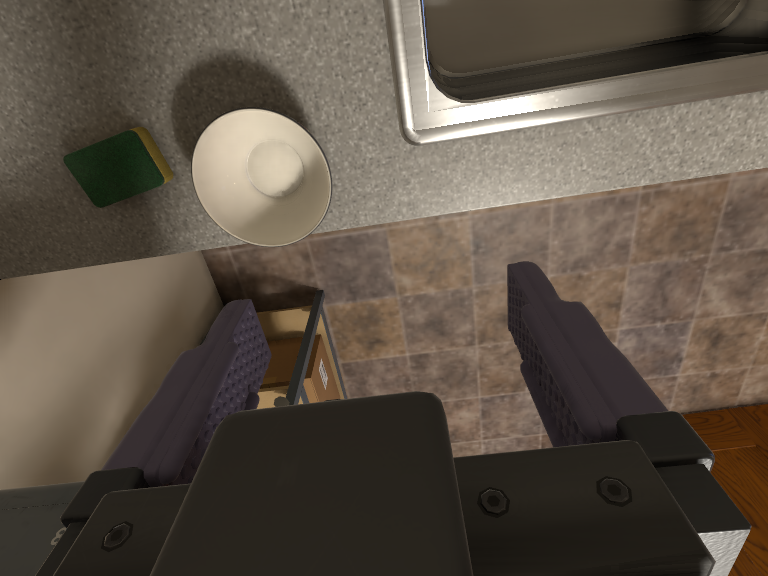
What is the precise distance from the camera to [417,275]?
1601 millimetres

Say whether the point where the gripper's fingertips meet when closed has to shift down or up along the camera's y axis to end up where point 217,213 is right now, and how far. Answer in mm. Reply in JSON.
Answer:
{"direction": "up", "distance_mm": 94}

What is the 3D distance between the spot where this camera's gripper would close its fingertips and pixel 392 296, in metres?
1.491

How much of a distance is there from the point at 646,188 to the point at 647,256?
0.275 metres

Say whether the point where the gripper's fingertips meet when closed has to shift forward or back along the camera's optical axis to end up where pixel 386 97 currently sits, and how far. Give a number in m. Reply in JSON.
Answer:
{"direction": "forward", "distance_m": 0.301}

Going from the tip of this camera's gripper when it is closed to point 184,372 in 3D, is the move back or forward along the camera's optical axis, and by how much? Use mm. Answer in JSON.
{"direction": "back", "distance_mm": 39}

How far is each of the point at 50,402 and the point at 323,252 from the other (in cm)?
91.8

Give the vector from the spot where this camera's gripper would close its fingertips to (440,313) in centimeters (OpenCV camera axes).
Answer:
(23.3, 9.6, 153.1)

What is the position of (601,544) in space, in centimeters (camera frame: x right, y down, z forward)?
(2.9, 3.4, 5.5)

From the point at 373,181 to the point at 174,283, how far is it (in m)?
1.090

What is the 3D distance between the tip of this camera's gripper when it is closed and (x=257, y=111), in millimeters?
340

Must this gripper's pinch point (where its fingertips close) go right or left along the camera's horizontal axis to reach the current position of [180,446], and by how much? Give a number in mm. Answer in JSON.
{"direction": "left", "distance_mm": 47}

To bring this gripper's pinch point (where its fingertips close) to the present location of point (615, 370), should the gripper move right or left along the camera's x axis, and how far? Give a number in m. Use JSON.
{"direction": "right", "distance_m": 0.054}

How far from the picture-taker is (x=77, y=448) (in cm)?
90.5

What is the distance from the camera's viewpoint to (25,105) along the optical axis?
0.464 m

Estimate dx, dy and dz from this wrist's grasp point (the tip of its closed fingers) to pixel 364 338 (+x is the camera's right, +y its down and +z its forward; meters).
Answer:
(-0.082, 0.206, 1.595)

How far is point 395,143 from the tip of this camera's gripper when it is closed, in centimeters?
37.2

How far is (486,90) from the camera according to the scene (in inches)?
19.48

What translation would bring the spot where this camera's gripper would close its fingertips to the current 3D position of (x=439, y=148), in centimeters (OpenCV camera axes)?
(6.7, -17.5, 32.9)

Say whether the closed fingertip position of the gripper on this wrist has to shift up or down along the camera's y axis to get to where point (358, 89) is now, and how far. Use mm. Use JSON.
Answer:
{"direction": "up", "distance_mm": 230}
